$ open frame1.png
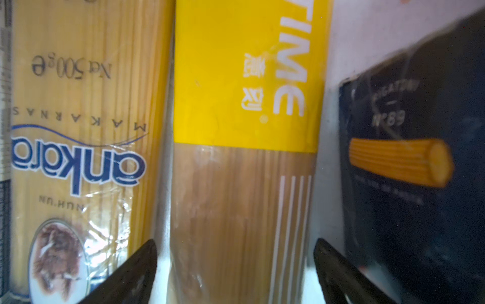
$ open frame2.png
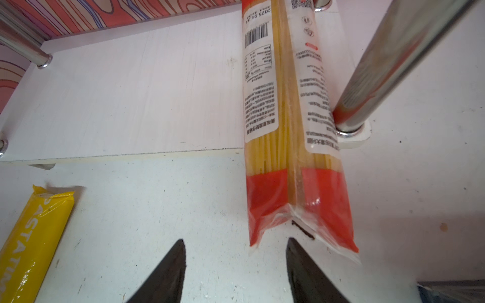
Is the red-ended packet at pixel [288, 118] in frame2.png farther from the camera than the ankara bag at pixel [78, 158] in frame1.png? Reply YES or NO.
YES

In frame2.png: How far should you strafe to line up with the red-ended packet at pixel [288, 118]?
right: 4.4 centimeters

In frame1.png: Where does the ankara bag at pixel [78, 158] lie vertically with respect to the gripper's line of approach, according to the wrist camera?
up: 4.6 centimeters

